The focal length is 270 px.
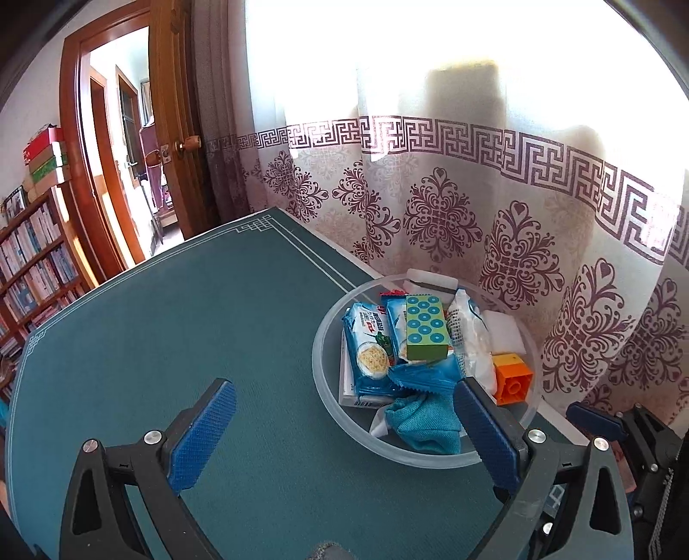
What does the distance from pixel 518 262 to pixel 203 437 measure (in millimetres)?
303

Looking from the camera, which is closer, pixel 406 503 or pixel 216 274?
pixel 406 503

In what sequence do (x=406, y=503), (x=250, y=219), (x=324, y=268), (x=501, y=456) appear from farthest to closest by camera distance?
(x=250, y=219)
(x=324, y=268)
(x=406, y=503)
(x=501, y=456)

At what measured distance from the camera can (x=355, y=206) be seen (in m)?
0.50

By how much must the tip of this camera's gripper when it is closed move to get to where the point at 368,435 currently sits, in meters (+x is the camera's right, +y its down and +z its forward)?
(0.016, 0.060, 0.042)

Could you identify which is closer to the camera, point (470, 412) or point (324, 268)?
point (470, 412)

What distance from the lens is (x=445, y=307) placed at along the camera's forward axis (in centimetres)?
25.2

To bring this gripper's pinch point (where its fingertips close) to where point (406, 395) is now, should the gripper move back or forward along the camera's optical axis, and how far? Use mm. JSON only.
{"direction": "forward", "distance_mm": 68}

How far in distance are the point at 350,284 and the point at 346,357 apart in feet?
0.50

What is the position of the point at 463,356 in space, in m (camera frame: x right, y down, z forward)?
(0.101, 0.046, 0.211)

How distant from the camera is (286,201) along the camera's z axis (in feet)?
2.37

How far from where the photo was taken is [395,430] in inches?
6.99

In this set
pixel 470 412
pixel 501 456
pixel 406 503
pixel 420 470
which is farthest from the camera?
pixel 420 470

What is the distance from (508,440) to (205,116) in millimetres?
1156

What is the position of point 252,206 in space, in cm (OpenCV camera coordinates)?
(-34.8, -35.6, 89.3)

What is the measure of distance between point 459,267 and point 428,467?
0.969 feet

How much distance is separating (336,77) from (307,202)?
0.25 metres

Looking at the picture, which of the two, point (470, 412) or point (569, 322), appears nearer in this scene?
point (470, 412)

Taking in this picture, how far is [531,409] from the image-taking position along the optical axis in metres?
0.17

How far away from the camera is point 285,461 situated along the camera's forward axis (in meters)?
0.19

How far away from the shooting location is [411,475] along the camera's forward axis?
0.17 m

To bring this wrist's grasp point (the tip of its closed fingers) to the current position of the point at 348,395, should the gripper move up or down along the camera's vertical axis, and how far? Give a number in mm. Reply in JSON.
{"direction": "down", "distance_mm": 38}

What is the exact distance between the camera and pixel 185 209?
25.44 inches

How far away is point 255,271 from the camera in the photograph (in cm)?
39.7

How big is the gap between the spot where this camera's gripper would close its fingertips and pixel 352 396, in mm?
81

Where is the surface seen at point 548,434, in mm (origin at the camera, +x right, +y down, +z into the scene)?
(196, 127, 178)

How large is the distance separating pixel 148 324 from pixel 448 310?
0.40 meters
